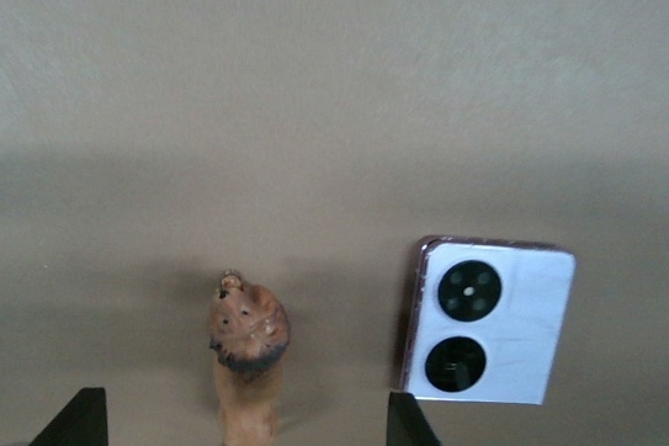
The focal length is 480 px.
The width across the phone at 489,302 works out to 8 cm.
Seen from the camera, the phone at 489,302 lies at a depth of 24 cm.
